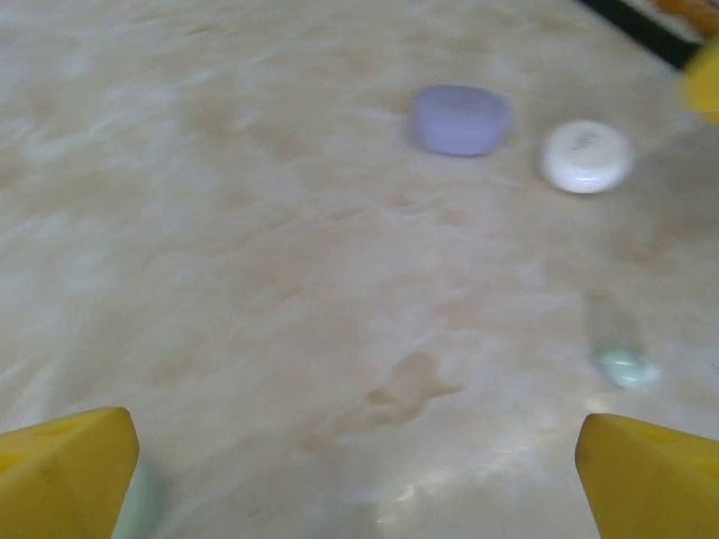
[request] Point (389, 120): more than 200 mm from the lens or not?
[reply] yep
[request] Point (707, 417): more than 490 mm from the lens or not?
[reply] nope
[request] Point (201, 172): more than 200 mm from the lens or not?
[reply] yep
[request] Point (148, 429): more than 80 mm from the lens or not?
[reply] yep
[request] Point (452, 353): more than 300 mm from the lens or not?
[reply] nope
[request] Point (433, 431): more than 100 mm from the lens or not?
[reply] yep
